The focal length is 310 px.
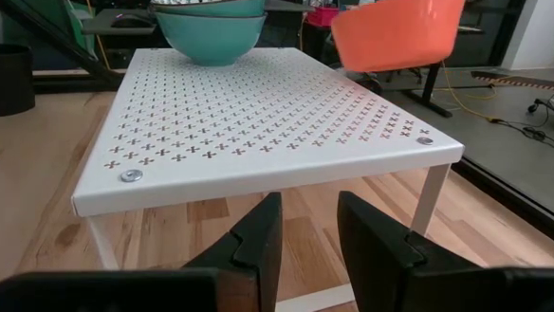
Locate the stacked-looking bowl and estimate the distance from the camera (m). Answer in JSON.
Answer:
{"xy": [210, 23], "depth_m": 0.282}

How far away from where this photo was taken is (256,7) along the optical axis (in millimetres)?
306

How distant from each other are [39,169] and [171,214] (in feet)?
0.648

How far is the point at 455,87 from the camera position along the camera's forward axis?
12.449 ft

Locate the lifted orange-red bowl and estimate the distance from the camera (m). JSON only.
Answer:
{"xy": [399, 29], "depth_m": 0.249}

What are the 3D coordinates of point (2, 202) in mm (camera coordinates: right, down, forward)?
(-288, 49, 326)

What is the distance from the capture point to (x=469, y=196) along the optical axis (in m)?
0.373

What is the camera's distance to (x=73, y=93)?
65.0cm

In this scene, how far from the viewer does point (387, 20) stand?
9.87 inches

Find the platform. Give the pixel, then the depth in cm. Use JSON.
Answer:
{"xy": [259, 118], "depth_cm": 21.5}

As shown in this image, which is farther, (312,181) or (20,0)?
(20,0)

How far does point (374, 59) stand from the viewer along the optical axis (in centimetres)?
27.0

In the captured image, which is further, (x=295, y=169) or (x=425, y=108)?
(x=425, y=108)

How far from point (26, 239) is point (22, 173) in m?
0.134

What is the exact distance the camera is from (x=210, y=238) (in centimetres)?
29.8

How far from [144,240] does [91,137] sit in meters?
0.262

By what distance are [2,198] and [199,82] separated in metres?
0.253

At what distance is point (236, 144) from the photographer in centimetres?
17.9

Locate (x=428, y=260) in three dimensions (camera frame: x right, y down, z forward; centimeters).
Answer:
(3.0, 2.1, 6.0)

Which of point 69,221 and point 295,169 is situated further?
point 69,221
